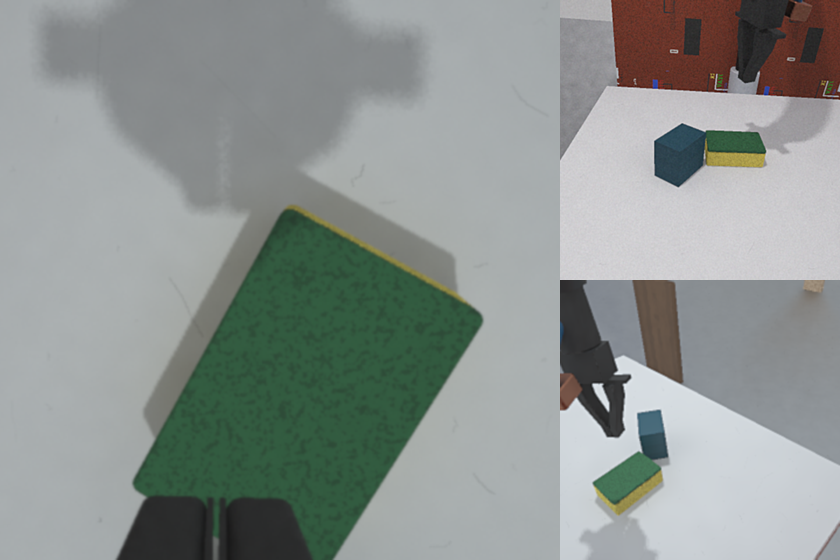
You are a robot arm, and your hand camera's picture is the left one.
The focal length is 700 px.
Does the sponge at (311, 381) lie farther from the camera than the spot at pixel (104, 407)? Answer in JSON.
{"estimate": false}
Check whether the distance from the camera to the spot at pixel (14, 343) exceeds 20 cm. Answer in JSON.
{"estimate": true}
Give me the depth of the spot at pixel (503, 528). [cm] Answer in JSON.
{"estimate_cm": 24.6}
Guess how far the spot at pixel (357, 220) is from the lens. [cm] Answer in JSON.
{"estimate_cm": 23.3}
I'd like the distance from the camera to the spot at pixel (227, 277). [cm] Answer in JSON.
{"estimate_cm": 23.7}
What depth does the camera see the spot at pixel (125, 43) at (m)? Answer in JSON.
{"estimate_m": 0.227}
